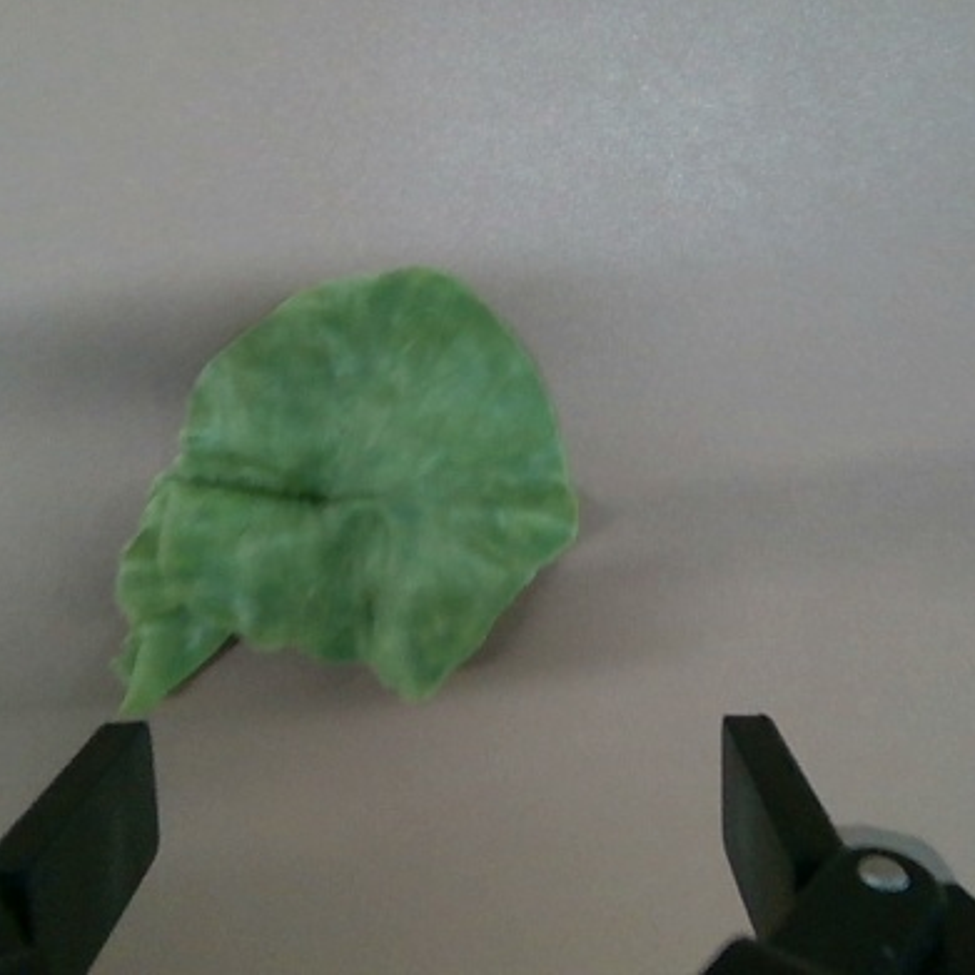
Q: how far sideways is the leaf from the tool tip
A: 2.6 cm left
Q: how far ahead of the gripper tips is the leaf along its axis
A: about 9.9 cm
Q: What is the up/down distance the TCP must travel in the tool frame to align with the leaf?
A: 1.8 cm up
